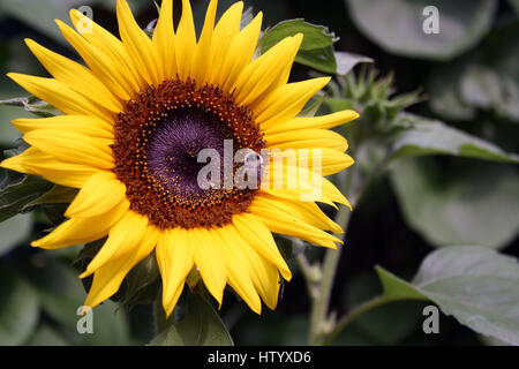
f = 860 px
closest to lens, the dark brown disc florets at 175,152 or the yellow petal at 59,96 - the yellow petal
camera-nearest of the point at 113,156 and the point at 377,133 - the point at 113,156
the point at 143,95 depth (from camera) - 0.43 m
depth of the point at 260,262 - 0.41 m
